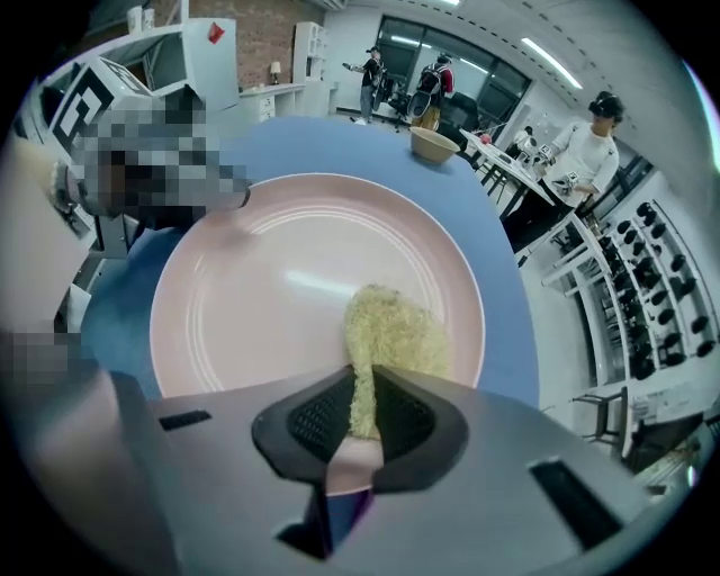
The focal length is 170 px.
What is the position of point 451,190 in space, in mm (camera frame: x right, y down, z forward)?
(157, -166, 268)

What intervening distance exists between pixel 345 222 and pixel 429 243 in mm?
86

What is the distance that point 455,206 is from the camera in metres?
0.245

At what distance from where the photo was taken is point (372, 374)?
96 millimetres

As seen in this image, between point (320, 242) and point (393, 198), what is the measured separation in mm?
89

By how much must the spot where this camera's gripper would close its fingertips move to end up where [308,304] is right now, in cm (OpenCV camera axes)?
(-3.6, -3.6, 2.0)

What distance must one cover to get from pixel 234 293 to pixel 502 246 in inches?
13.66

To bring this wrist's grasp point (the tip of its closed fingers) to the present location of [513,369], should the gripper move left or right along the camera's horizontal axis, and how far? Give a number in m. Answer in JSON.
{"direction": "right", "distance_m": 0.171}

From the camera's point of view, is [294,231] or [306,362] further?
[294,231]

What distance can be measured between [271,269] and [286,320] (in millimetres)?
46

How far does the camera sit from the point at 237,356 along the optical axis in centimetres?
9.8

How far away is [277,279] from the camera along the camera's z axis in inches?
5.09

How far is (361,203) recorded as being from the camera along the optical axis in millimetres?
174

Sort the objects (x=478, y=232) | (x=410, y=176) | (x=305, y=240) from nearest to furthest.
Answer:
(x=305, y=240) → (x=478, y=232) → (x=410, y=176)

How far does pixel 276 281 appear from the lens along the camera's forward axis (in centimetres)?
12.8

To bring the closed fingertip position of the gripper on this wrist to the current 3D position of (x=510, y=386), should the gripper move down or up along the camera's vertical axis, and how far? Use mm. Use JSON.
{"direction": "down", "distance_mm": 58}

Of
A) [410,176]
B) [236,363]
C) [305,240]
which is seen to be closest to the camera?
[236,363]

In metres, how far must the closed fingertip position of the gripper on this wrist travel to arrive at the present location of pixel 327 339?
0.026

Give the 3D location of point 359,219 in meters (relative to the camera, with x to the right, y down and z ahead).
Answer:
(-0.006, -0.066, 0.173)

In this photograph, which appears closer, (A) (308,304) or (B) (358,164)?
(A) (308,304)

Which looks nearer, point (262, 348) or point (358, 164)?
point (262, 348)

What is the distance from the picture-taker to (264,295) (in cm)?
12.2

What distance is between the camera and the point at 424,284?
14.9 cm

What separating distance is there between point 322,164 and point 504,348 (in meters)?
0.353

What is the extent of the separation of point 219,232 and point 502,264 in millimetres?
341

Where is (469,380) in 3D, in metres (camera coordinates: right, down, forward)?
(0.072, 0.068, 0.097)

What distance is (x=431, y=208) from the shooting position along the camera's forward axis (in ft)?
0.747
